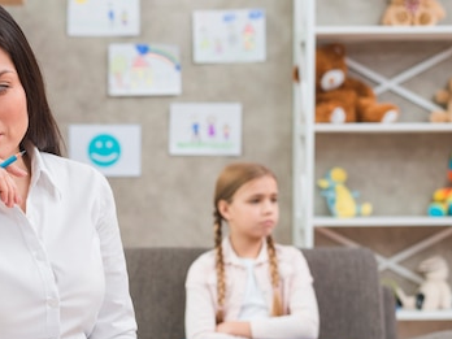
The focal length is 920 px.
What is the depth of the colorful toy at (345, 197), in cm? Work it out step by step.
Edges: (331, 168), (367, 215)
Real size ~ 25.2 cm
Size in pixels = sqrt((367 - 331)**2 + (215 - 168)**2) = 59 px
Distance = focal length * real size / size in pixels = 920 * 25.2 / 59 = 392.9 cm
